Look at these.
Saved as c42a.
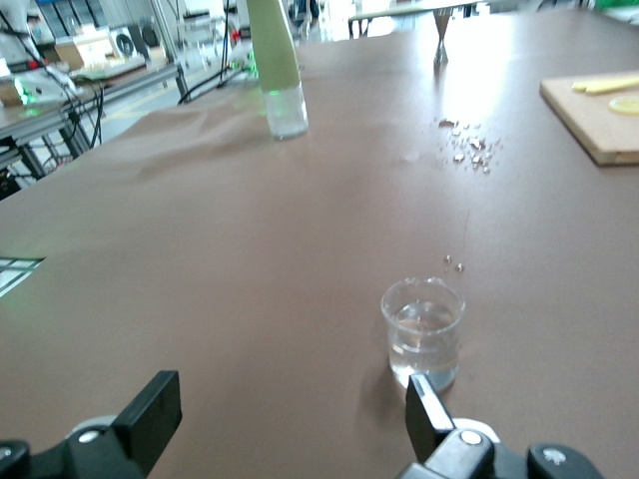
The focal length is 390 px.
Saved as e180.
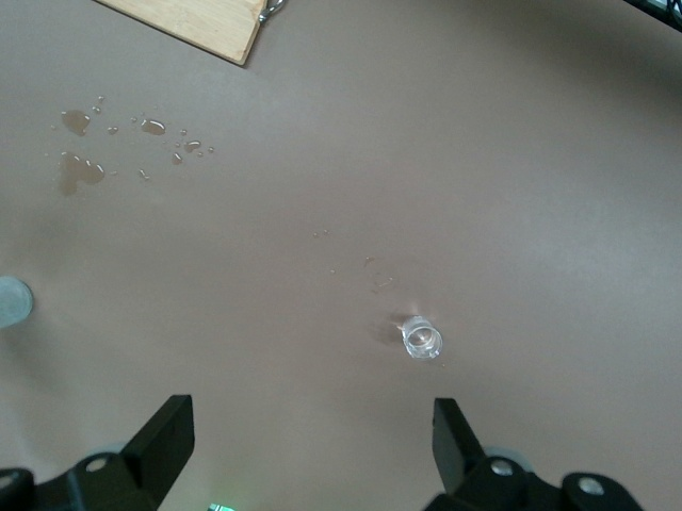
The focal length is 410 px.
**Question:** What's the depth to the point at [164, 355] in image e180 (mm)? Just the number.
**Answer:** 625

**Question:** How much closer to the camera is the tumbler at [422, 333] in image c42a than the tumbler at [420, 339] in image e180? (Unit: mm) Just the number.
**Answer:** 392

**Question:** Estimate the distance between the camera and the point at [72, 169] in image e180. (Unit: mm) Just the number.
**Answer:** 588

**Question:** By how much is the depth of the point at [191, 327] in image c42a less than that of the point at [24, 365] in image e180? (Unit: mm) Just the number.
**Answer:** 297

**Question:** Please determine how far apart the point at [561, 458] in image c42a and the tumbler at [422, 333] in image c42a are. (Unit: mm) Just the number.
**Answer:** 133

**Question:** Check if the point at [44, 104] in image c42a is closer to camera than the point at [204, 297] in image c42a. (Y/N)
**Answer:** N

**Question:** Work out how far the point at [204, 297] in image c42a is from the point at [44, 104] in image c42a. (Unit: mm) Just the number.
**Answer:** 1521

